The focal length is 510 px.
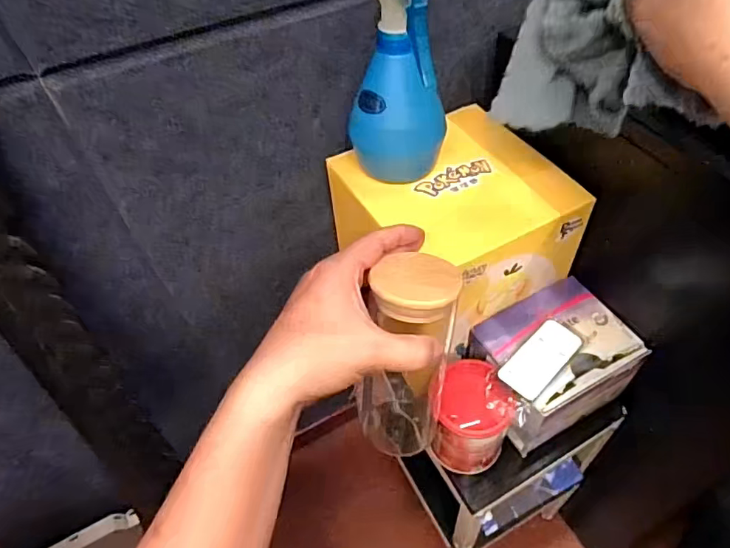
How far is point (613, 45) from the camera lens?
12.50 inches

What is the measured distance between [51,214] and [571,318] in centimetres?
46.1

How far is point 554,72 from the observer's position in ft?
1.147

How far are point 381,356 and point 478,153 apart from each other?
0.260 meters

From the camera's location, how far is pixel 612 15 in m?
0.295

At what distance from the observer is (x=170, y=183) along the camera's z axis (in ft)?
1.472

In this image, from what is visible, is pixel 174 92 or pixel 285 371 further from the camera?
pixel 174 92

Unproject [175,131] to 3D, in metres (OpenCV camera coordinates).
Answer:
(-0.154, -0.116, 0.419)

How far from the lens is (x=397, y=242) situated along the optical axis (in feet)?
1.252

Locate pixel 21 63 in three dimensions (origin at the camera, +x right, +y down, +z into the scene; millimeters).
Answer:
(-224, -137, 342)

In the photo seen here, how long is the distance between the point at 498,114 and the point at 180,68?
0.243 m

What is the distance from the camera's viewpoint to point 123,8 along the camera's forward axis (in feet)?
1.134

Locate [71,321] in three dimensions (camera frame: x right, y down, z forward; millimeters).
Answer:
(-249, 40, 442)

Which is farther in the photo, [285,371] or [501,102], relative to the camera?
[501,102]

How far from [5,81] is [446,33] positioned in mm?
356

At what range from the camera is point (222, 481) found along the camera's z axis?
292mm

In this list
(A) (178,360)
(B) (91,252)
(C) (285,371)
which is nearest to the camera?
(C) (285,371)

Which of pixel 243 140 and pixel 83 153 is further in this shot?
pixel 243 140

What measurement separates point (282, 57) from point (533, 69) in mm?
200

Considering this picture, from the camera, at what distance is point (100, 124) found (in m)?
0.391

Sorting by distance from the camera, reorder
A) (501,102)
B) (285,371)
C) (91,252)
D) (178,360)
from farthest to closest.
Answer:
(178,360)
(91,252)
(501,102)
(285,371)

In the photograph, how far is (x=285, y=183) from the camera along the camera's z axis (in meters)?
0.511

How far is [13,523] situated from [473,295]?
1.907 feet
